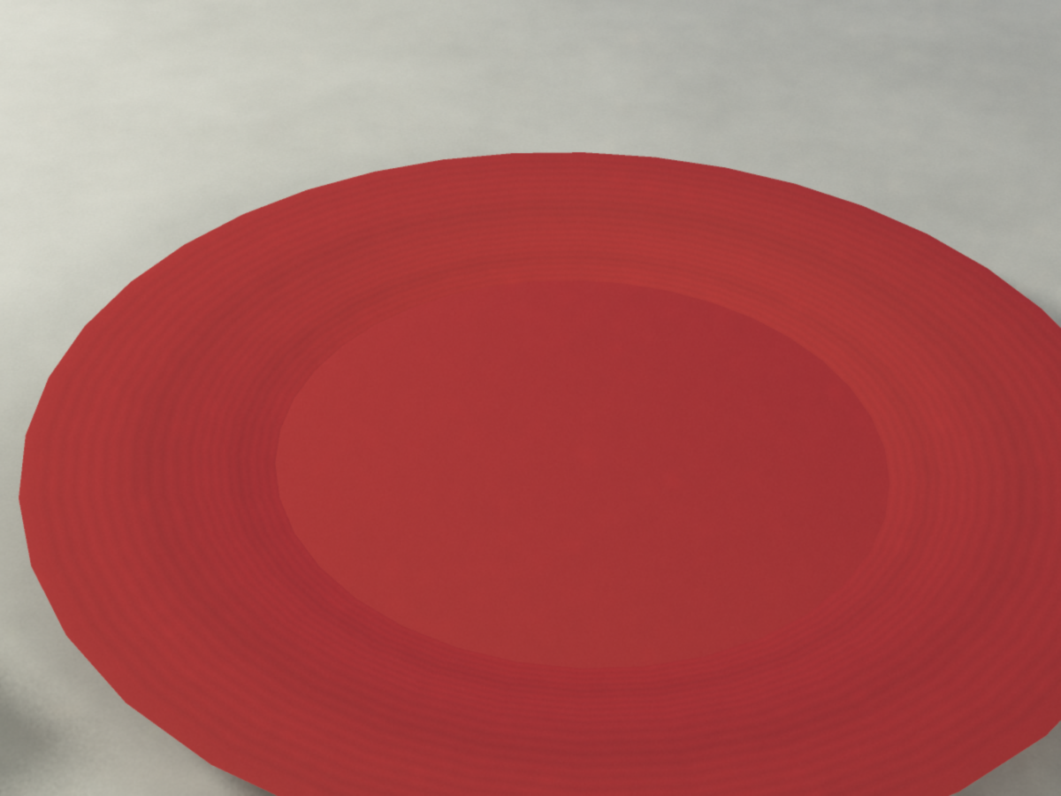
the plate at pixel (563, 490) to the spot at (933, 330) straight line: 4.2 inches
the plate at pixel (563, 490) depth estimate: 11.6 inches
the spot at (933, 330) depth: 13.1 inches
